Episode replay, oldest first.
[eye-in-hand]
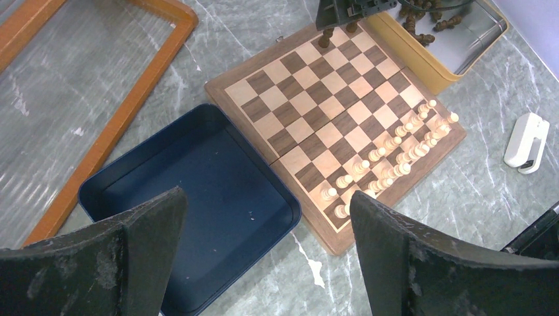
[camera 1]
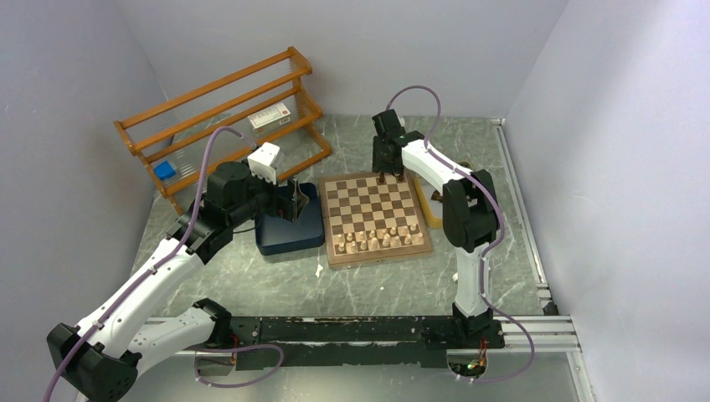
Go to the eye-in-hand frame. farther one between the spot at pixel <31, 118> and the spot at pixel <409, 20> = spot at pixel <409, 20>
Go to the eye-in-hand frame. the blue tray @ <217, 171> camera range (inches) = 15.0
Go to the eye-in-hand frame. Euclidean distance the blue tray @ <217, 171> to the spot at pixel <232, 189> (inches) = 1.3
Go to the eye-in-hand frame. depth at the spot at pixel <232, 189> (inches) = 14.9
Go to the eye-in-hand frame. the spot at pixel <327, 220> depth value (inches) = 14.4
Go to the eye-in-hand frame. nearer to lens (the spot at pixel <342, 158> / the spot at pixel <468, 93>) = spot at pixel <342, 158>
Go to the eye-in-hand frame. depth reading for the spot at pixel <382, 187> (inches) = 15.3
